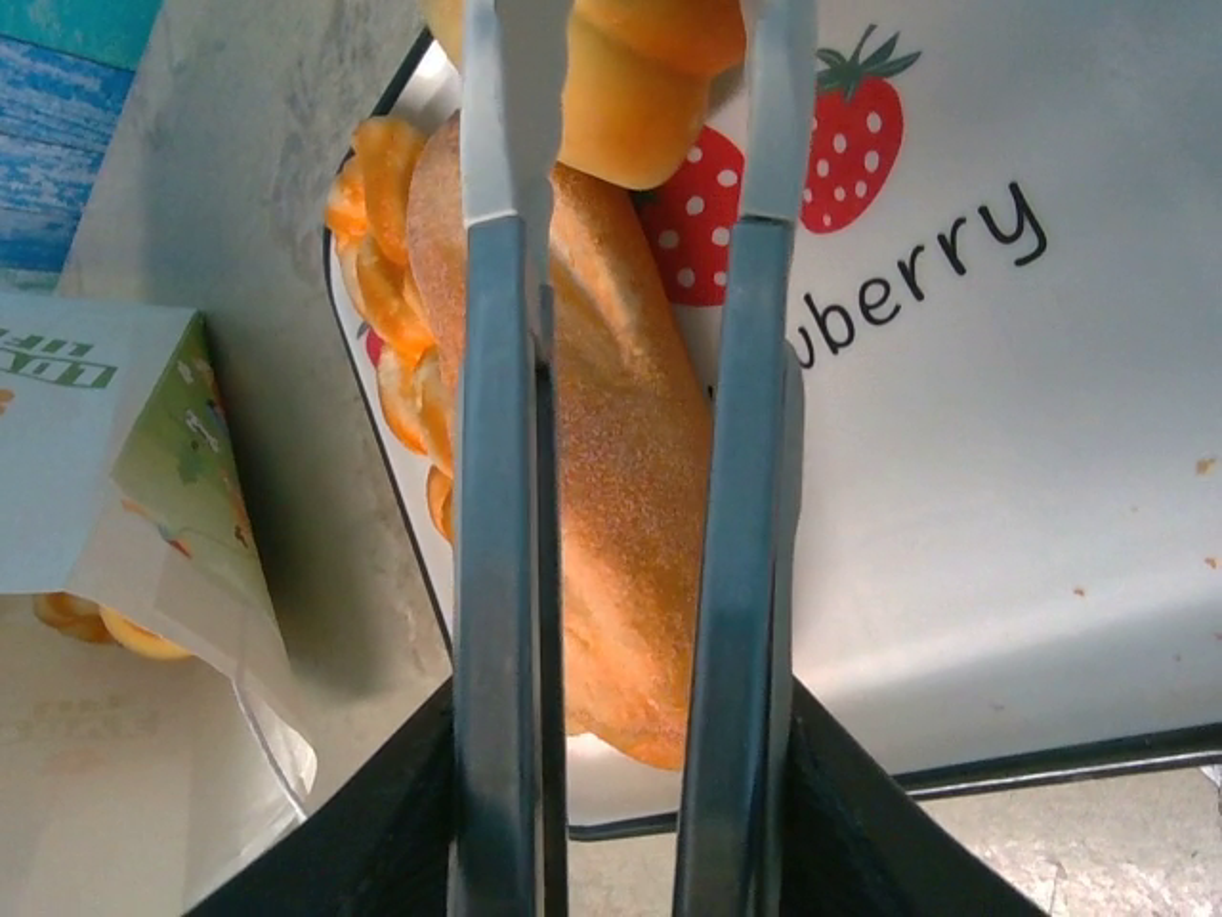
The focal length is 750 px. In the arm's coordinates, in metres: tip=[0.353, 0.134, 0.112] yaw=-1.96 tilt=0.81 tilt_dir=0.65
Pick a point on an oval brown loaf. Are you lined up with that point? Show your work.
Oval brown loaf: pixel (634, 419)
Where the gripper would land if lowered vertically: (925, 558)
Offset right in the picture ≈ -0.053 m
Offset up in the picture ≈ 0.032 m
Picture right, in the arm's axes = (cos(yaw), sin(yaw)) = (cos(-1.96), sin(-1.96)) = (-0.379, -0.925)
Picture up, in the arm's axes = (-sin(yaw), cos(yaw)) = (0.925, -0.379)
Move = offset right * picture right + offset up * picture up = -0.053 * (-0.379, -0.925) + 0.032 * (0.925, -0.379) = (0.050, 0.037) m
Target = tip + move = (0.353, 0.134) + (0.050, 0.037) = (0.403, 0.171) m
Length of the move = sqrt(0.050^2 + 0.037^2) = 0.062 m
Lined up (within 0.02 m)? 0.062 >= 0.02, so no
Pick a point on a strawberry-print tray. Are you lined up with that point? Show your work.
Strawberry-print tray: pixel (1007, 287)
Where the gripper would land if lowered vertically: (925, 558)
Offset right in the picture ≈ 0.014 m
Offset up in the picture ≈ 0.060 m
Picture right, in the arm's axes = (cos(yaw), sin(yaw)) = (cos(-1.96), sin(-1.96)) = (-0.379, -0.925)
Picture up, in the arm's axes = (-sin(yaw), cos(yaw)) = (0.925, -0.379)
Move = offset right * picture right + offset up * picture up = 0.014 * (-0.379, -0.925) + 0.060 * (0.925, -0.379) = (0.050, -0.036) m
Target = tip + move = (0.353, 0.134) + (0.050, -0.036) = (0.403, 0.098) m
Length of the move = sqrt(0.050^2 + (-0.036)^2) = 0.062 m
Lined up (within 0.02 m)? 0.062 >= 0.02, so no
